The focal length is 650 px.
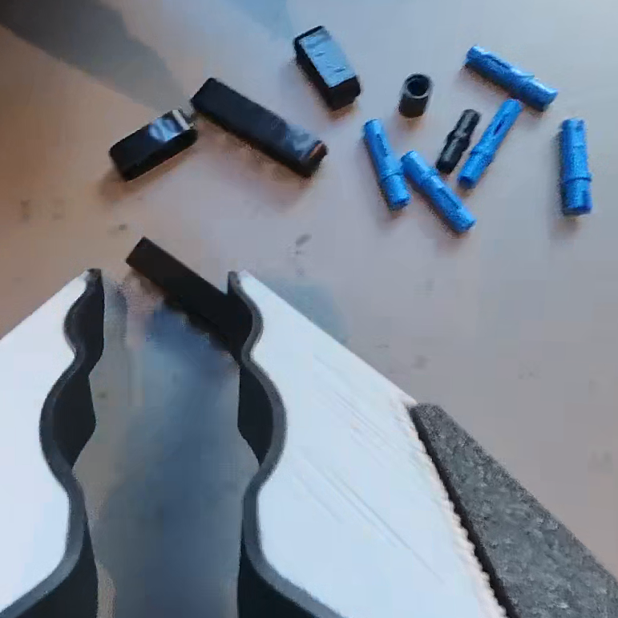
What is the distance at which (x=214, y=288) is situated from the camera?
15.8 cm

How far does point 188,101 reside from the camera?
0.18m

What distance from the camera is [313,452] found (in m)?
0.09

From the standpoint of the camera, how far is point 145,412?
0.15 meters

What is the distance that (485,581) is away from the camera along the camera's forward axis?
0.246 feet

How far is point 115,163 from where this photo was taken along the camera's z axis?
0.547 feet

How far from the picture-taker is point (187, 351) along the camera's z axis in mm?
157

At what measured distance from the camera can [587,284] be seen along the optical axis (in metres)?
0.17
